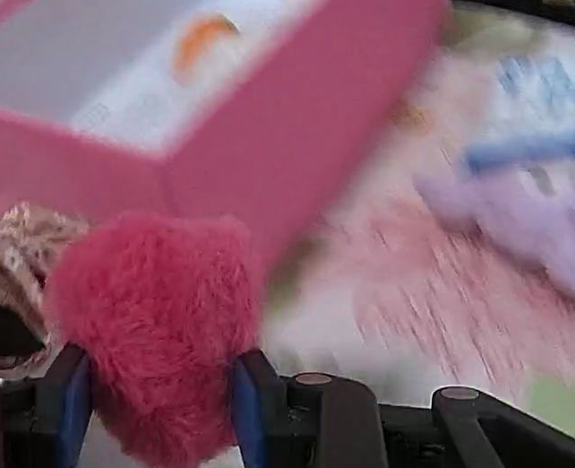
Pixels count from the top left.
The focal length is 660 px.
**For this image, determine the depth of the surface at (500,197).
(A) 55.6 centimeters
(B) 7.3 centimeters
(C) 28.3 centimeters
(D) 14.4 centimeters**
C

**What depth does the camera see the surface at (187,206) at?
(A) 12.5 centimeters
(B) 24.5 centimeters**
B

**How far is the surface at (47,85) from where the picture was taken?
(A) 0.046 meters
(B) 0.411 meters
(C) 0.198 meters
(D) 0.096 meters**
B

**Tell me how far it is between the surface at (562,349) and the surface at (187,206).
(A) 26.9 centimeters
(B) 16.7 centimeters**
B

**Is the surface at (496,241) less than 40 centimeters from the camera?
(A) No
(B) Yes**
B

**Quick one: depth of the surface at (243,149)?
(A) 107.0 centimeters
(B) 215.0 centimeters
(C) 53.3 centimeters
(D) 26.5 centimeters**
D

